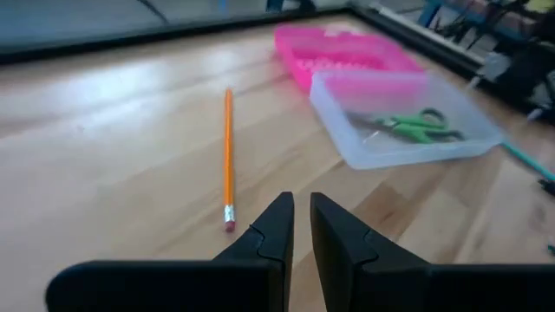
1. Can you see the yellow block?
no
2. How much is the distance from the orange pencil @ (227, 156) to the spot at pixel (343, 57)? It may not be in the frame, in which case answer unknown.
approx. 315 millimetres
